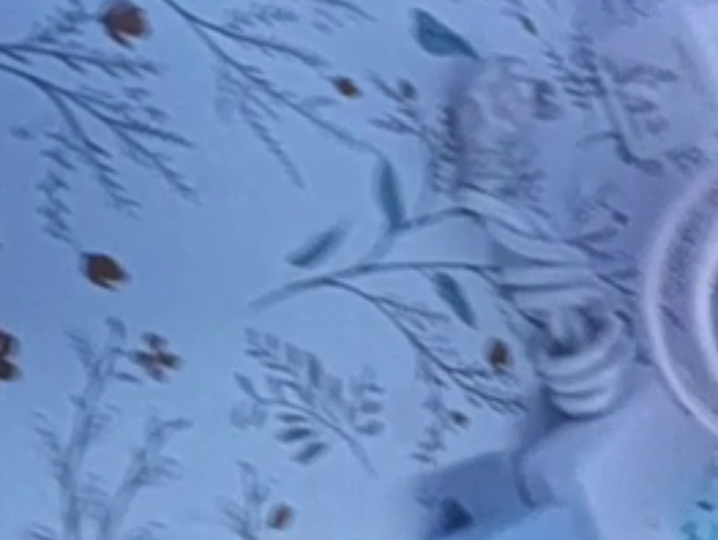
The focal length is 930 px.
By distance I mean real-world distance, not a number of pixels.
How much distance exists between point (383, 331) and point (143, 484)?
0.093 meters

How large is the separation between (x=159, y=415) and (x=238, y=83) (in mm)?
104

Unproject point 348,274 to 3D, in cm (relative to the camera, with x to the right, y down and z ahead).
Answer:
(-0.3, 0.1, 28.4)

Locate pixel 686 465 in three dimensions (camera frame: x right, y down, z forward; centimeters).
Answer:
(12.0, 7.2, 32.2)

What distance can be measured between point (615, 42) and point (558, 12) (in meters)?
0.030

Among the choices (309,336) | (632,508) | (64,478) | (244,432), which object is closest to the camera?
(64,478)

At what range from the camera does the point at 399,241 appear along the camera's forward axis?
0.301 m

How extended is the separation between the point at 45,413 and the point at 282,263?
0.278 feet

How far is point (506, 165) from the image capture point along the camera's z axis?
343mm

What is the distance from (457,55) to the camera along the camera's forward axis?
342mm

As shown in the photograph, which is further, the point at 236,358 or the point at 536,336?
the point at 536,336

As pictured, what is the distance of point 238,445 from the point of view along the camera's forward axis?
9.70 inches

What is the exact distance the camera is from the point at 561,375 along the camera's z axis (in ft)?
1.029

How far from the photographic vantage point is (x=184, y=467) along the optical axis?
235mm

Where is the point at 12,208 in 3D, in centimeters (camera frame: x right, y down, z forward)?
(-8.6, -1.5, 22.1)

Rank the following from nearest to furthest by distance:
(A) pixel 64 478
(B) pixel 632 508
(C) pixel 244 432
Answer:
(A) pixel 64 478, (C) pixel 244 432, (B) pixel 632 508

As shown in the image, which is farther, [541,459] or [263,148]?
[541,459]

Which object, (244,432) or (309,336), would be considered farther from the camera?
(309,336)

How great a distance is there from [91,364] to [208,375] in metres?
0.034

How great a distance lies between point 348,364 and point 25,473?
0.339ft

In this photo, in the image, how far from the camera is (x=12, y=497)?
0.204m

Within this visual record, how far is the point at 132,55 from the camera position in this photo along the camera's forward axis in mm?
253

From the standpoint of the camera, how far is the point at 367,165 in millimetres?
300
